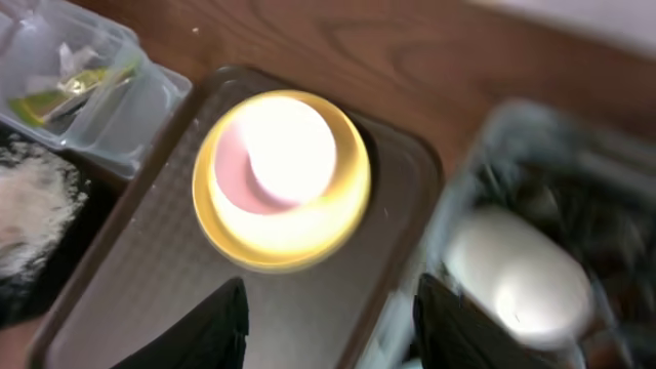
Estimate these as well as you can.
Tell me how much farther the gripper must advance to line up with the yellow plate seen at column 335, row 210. 0.224 m
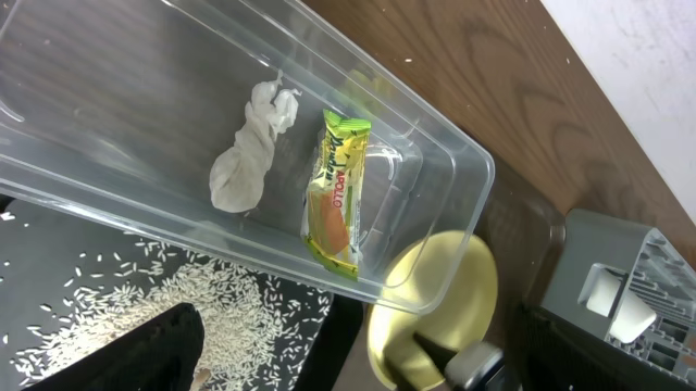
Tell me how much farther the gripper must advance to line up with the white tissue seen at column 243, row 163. 0.161 m
